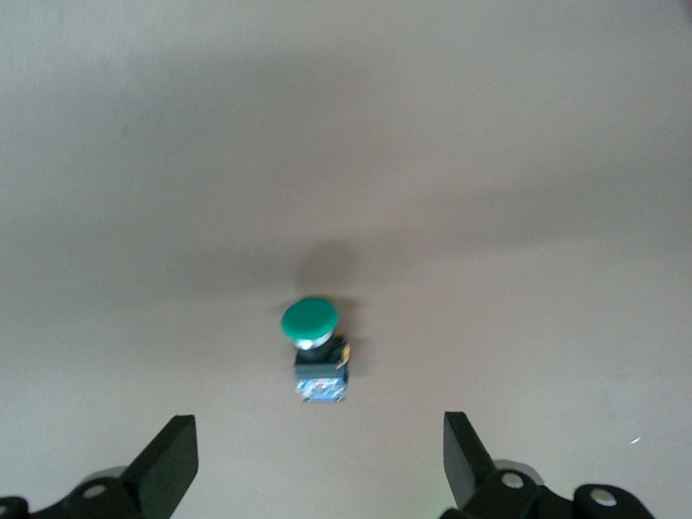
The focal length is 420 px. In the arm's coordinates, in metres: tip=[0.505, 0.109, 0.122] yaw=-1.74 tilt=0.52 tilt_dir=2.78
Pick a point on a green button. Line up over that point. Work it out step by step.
Green button: at (310, 318)
Spot straight below the gripper: (354, 247)
Error right in the picture ~ -0.027 m
Error up in the picture ~ -0.044 m
Picture right, in the arm's axes = (cos(yaw), sin(yaw)) = (cos(-1.74), sin(-1.74)) = (-0.168, -0.986)
Picture up, in the arm's axes = (-sin(yaw), cos(yaw)) = (0.986, -0.168)
Move = error right * picture right + error up * picture up = -0.027 * (-0.168, -0.986) + (-0.044) * (0.986, -0.168) = (-0.039, 0.034) m
New position = tip + move = (0.505, 0.109) + (-0.039, 0.034) = (0.466, 0.143) m
Length of the move = sqrt((-0.039)**2 + 0.034**2) = 0.052 m
Lined up before the move (within 0.02 m)? 0.052 >= 0.02, so no
